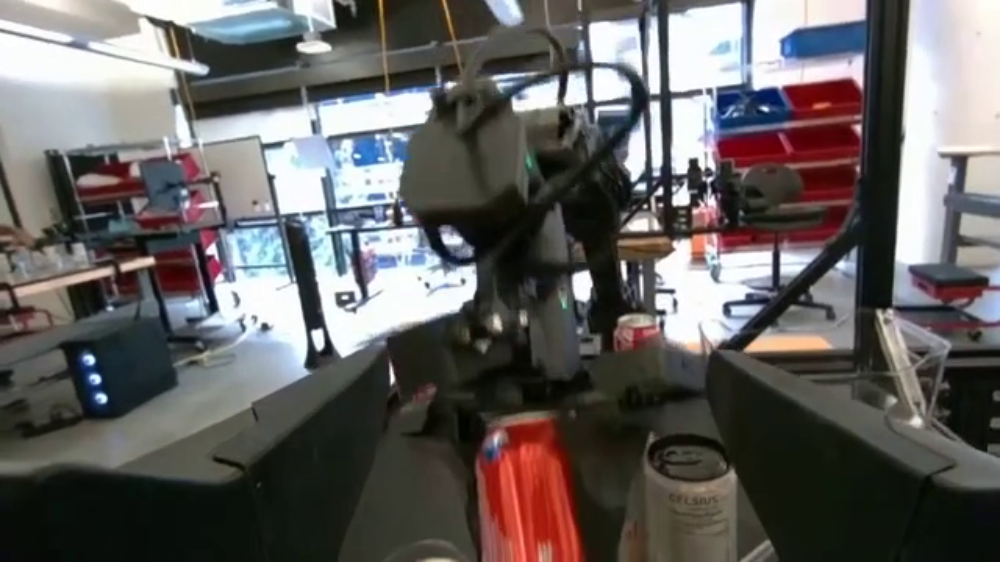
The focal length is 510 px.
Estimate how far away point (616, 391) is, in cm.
23.1
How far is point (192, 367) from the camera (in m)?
3.944
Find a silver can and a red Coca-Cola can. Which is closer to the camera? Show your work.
Silver can: at (689, 478), depth ≈ 31.5 cm
Red Coca-Cola can: at (641, 322), depth ≈ 73.4 cm
Comparison: 31.5 < 73.4
Closer to the camera: silver can
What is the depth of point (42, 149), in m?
4.312
